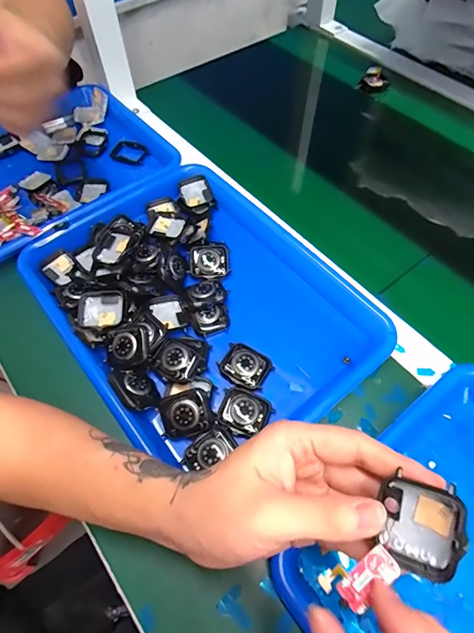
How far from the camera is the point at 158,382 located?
0.351 metres

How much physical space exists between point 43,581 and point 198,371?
34.3cm

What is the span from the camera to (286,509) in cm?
18.7

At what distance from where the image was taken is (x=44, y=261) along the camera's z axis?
0.402 metres

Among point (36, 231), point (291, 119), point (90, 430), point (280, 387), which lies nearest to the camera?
point (90, 430)

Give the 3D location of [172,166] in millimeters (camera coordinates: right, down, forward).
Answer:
(-80, -185, 462)

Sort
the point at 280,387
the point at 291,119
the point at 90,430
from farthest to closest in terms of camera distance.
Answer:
1. the point at 291,119
2. the point at 280,387
3. the point at 90,430

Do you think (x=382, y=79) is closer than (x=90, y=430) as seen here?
No

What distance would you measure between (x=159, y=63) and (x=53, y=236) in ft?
3.322

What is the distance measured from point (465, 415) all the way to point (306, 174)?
751 millimetres

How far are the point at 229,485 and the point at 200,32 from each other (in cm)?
135.0

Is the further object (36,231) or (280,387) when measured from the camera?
(36,231)

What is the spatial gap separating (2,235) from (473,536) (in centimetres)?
52.0

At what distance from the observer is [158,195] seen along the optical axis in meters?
0.449

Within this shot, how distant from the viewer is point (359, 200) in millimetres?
1003

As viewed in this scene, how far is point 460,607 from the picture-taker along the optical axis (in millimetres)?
263

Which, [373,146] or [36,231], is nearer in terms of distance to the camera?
[36,231]

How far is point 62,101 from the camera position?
53.9 centimetres

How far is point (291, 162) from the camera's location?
90.3 cm

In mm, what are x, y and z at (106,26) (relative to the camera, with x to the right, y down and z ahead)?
(-170, -378, 487)

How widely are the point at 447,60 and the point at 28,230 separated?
2.243 ft

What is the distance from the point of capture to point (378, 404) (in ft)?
1.124

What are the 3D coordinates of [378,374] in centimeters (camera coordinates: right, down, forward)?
(13.5, 5.5, 35.6)
